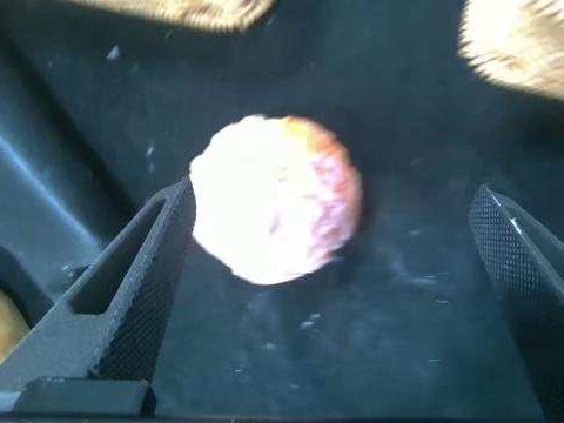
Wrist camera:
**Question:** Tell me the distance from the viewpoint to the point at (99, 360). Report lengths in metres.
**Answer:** 0.068 meters

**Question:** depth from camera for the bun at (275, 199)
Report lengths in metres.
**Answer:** 0.143 meters

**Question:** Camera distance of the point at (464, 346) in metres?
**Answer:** 0.184 meters

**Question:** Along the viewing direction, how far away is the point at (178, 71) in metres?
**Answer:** 0.205 meters

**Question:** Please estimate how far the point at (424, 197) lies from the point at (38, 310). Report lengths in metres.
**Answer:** 0.228 meters

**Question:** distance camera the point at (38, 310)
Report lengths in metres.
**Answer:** 0.231 meters

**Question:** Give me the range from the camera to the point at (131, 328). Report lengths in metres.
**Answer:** 0.081 meters

